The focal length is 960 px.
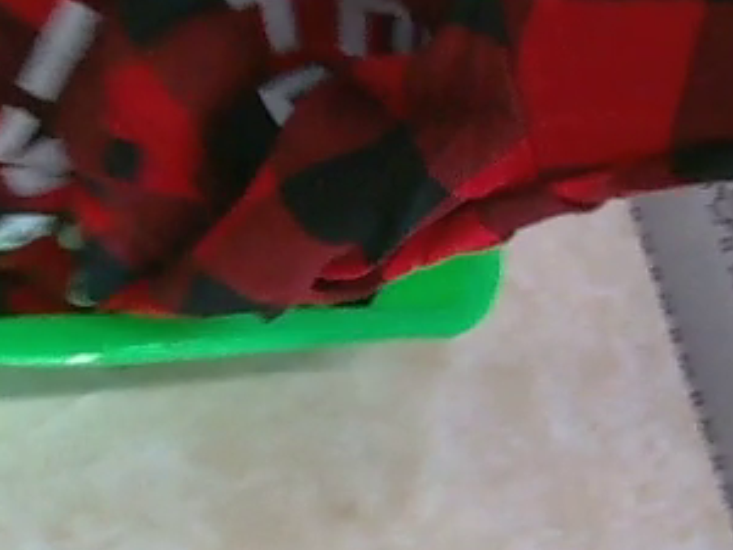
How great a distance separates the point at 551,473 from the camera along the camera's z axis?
0.62 m

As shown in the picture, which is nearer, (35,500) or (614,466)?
(35,500)

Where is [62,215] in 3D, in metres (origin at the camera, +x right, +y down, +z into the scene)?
(-0.094, -0.019, 0.307)

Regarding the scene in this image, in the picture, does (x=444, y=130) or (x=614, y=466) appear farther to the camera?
(x=614, y=466)

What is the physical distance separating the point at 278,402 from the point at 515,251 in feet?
0.82

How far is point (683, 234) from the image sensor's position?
0.85 meters

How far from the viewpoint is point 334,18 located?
26.6 cm

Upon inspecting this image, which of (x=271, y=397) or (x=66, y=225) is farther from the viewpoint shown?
(x=271, y=397)

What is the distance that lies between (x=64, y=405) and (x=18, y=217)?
5.46 inches

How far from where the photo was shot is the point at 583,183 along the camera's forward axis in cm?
21.7

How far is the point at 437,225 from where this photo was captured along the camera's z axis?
0.26 m

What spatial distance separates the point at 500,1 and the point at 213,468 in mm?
310

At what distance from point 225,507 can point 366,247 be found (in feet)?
0.79

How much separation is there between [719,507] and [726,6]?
0.64 meters

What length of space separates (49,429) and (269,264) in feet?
0.63

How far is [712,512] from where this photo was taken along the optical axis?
2.391 ft

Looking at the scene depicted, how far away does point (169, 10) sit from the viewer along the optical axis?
27.5 cm

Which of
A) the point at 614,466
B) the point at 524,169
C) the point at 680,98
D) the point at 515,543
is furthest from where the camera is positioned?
the point at 614,466

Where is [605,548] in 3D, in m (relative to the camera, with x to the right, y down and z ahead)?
(0.159, 0.182, 0.628)

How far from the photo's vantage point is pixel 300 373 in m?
0.52

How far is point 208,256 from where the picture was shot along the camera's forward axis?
284 mm

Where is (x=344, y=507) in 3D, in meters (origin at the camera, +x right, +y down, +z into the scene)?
(-0.011, 0.121, 0.502)

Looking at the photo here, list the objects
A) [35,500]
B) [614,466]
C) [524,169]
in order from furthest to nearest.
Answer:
[614,466] > [35,500] > [524,169]
